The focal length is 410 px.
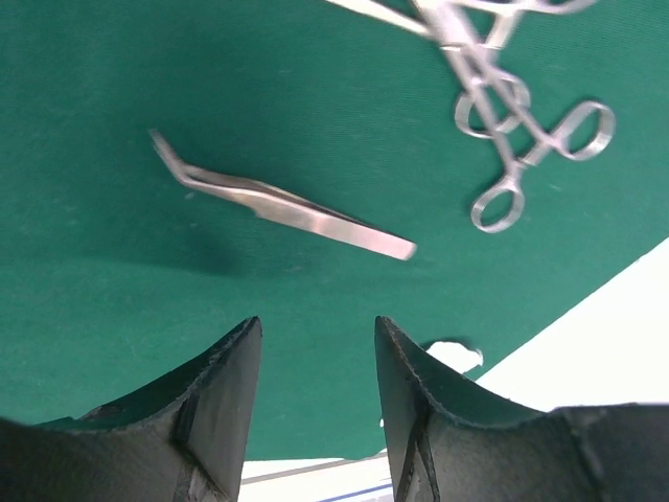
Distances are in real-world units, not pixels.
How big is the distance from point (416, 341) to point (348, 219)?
123mm

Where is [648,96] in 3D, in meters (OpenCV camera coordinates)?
(0.129, -0.066, 0.170)

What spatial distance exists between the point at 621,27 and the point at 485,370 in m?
0.255

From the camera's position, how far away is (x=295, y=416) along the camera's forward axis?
274 mm

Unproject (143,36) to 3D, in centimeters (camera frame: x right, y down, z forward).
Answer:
(-4.8, -5.3, 9.9)

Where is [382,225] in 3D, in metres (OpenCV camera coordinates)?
(0.017, -0.012, 0.172)

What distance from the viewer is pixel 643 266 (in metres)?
0.296

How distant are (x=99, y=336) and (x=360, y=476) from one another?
35.5cm

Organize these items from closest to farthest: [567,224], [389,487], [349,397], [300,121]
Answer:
1. [300,121]
2. [567,224]
3. [349,397]
4. [389,487]

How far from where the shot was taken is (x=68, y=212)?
0.404 feet

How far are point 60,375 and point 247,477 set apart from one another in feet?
0.686

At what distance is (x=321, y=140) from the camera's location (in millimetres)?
135

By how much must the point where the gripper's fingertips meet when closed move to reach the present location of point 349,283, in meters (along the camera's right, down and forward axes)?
(0.012, -0.011, 0.043)

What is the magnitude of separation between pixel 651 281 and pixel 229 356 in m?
0.355

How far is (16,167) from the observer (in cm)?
11.0

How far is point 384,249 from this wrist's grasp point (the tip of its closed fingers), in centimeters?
5.1

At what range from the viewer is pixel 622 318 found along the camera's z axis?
0.360 m

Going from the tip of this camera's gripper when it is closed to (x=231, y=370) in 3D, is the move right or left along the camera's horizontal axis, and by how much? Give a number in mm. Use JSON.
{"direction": "left", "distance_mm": 19}

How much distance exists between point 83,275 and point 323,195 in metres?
0.089

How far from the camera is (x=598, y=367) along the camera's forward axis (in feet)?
1.461

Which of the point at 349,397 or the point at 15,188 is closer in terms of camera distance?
the point at 15,188

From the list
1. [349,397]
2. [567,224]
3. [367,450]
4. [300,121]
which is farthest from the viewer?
[367,450]

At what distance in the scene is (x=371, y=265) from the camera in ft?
0.615

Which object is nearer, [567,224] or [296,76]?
[296,76]

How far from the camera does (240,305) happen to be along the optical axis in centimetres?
17.8

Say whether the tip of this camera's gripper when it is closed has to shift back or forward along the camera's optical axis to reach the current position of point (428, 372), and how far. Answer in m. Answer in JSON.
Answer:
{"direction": "back", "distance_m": 0.056}

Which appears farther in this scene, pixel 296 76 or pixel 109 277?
pixel 109 277
